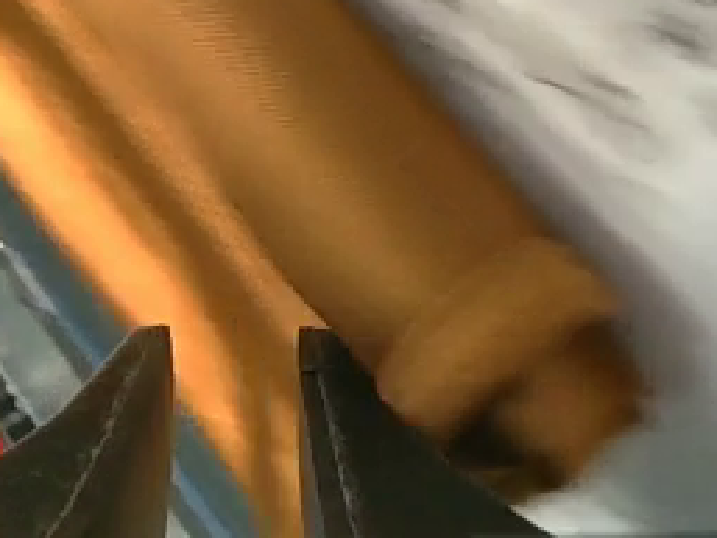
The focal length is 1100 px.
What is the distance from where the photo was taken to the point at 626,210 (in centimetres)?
10.0

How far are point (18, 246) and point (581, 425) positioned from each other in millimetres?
363

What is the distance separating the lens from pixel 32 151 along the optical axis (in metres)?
0.234

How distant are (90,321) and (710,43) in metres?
0.334

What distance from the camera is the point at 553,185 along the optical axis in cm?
10.7

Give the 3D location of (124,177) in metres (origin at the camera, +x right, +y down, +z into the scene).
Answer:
(-0.045, -0.018, 0.206)

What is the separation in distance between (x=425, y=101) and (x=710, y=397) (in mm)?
40

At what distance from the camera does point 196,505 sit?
403 mm

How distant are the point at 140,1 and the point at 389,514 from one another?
7.1 cm

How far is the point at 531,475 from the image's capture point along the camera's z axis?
104 mm

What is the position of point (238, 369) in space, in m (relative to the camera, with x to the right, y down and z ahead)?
(-0.022, 0.018, 0.202)

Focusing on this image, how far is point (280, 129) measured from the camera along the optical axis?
11.7cm

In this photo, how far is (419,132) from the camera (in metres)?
0.113

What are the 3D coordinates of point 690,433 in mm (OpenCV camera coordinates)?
(33, 16, 112)

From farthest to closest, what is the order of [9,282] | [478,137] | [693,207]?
[9,282], [478,137], [693,207]

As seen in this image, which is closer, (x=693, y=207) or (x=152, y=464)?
(x=693, y=207)

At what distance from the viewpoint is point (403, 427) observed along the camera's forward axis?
0.107 m

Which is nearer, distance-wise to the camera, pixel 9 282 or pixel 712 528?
pixel 712 528

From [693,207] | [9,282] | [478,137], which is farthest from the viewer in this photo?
[9,282]

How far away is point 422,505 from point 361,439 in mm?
17

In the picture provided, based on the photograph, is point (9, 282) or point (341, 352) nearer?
point (341, 352)

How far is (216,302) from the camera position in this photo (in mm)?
197
